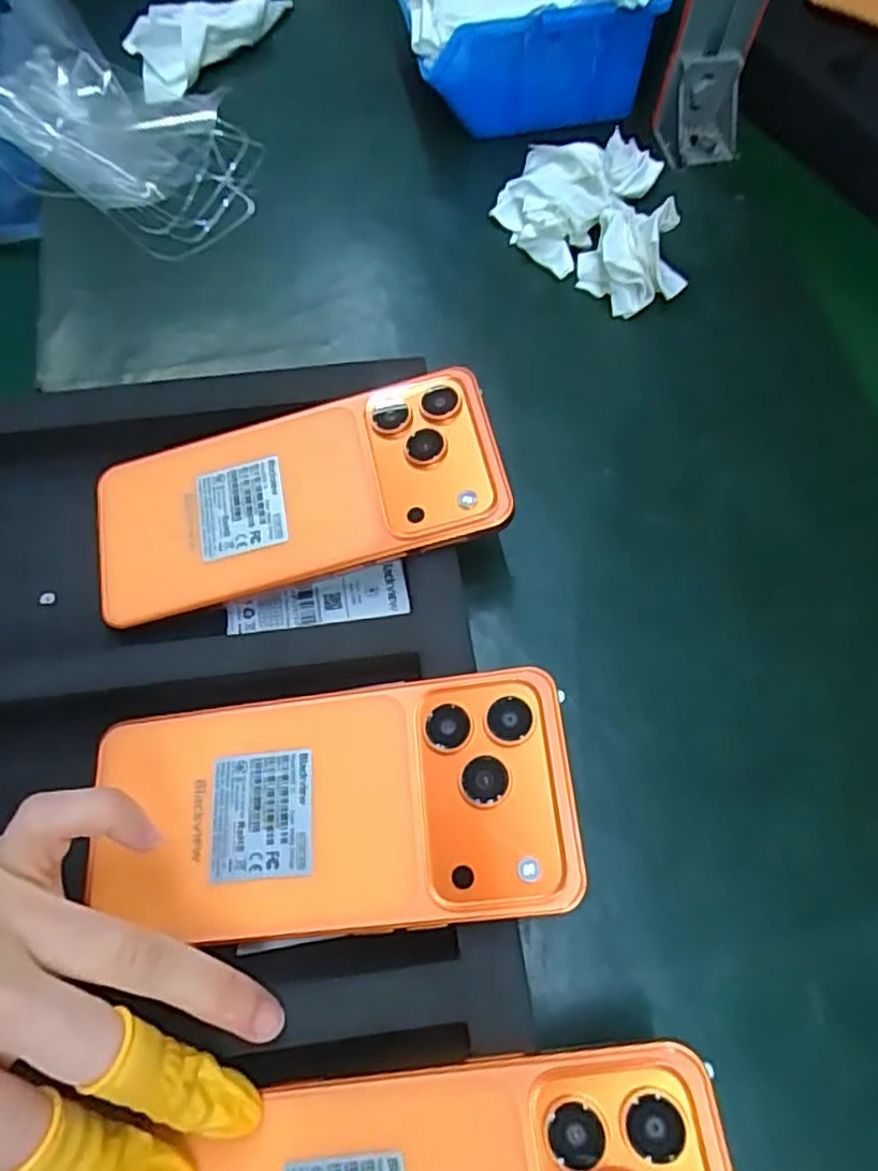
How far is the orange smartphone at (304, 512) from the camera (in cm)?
28.7
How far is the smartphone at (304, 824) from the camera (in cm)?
23.7
